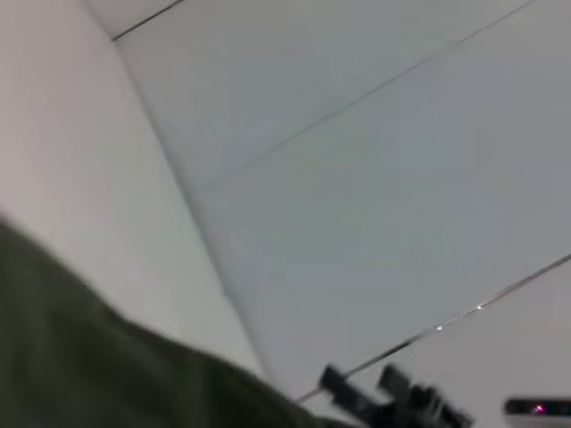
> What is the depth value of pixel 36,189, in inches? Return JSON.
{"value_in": 16.3}
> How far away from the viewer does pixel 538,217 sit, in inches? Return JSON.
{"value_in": 30.2}
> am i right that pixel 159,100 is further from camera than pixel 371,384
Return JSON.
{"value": true}
